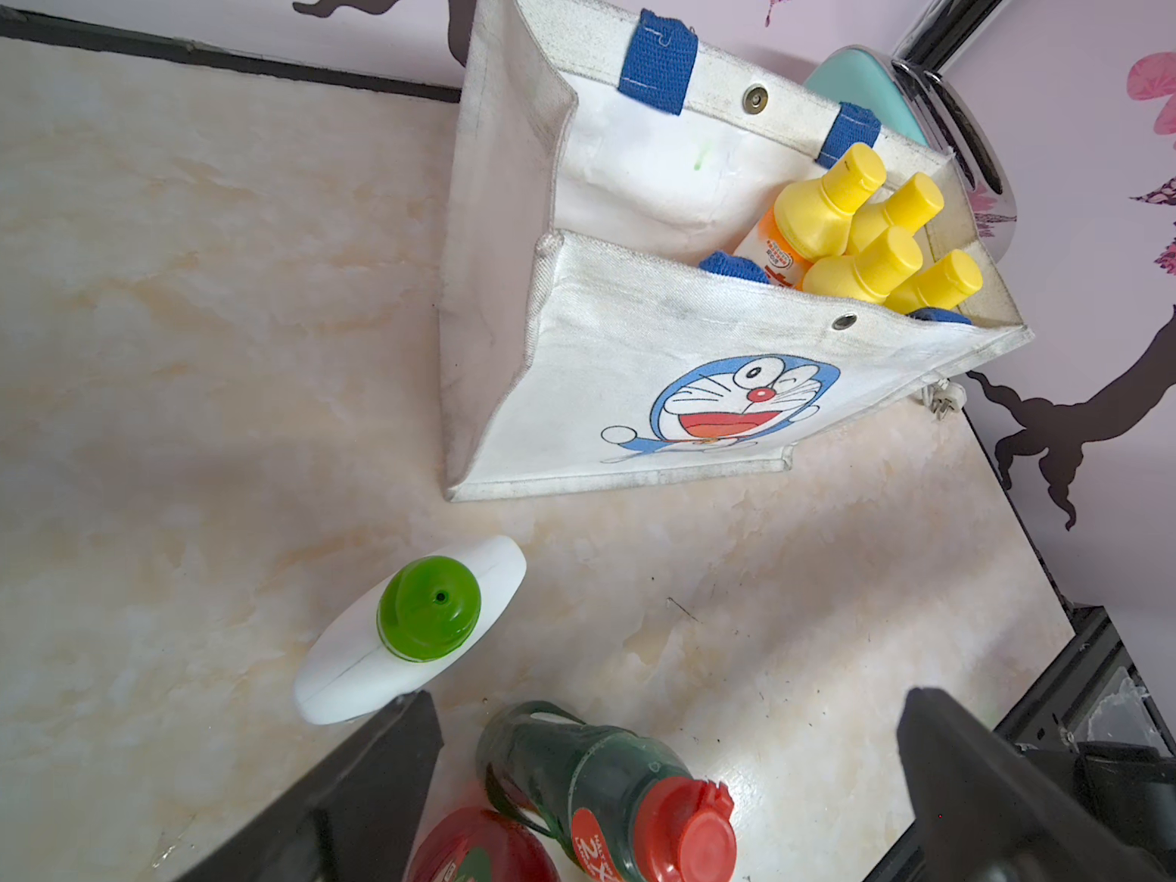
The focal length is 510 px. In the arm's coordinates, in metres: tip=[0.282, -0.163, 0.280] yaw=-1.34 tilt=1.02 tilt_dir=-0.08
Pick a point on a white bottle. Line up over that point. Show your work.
White bottle: pixel (404, 632)
Going straight down, the gripper lands at: (470, 719)
Gap right in the picture ≈ -0.047 m
Gap up in the picture ≈ 0.021 m
Picture right, in the arm's axes = (cos(yaw), sin(yaw)) = (cos(-1.34), sin(-1.34)) = (0.229, -0.973)
Picture up, in the arm's axes = (-sin(yaw), cos(yaw)) = (0.973, 0.229)
Move = gap right · picture right + gap up · picture up = -0.047 · (0.229, -0.973) + 0.021 · (0.973, 0.229) = (0.010, 0.051) m
Goal = tip + move = (0.282, -0.163) + (0.010, 0.051) = (0.292, -0.112) m
Distance to move = √(0.010² + 0.051²) = 0.052 m
Lined up before moving (within 0.02 m)? 0.052 ≥ 0.02, so no
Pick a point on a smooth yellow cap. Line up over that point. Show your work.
Smooth yellow cap: pixel (853, 178)
Going straight down, the gripper lands at: (470, 719)
Gap right in the picture ≈ 0.136 m
Gap up in the picture ≈ 0.257 m
Picture right, in the arm's axes = (cos(yaw), sin(yaw)) = (cos(-1.34), sin(-1.34)) = (0.229, -0.973)
Picture up, in the arm's axes = (-sin(yaw), cos(yaw)) = (0.973, 0.229)
Move = gap right · picture right + gap up · picture up = 0.136 · (0.229, -0.973) + 0.257 · (0.973, 0.229) = (0.281, -0.073) m
Goal = tip + move = (0.282, -0.163) + (0.281, -0.073) = (0.563, -0.236) m
Distance to move = √(0.281² + (-0.073)²) = 0.290 m
Lined up before moving (within 0.02 m)? 0.290 ≥ 0.02, so no
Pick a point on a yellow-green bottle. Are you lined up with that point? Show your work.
Yellow-green bottle: pixel (913, 203)
Going straight down, the gripper lands at: (470, 719)
Gap right in the picture ≈ 0.190 m
Gap up in the picture ≈ 0.269 m
Picture right, in the arm's axes = (cos(yaw), sin(yaw)) = (cos(-1.34), sin(-1.34)) = (0.229, -0.973)
Picture up, in the arm's axes = (-sin(yaw), cos(yaw)) = (0.973, 0.229)
Move = gap right · picture right + gap up · picture up = 0.190 · (0.229, -0.973) + 0.269 · (0.973, 0.229) = (0.305, -0.123) m
Goal = tip + move = (0.282, -0.163) + (0.305, -0.123) = (0.587, -0.286) m
Distance to move = √(0.305² + (-0.123)²) = 0.329 m
Lined up (within 0.02 m)? 0.329 ≥ 0.02, so no
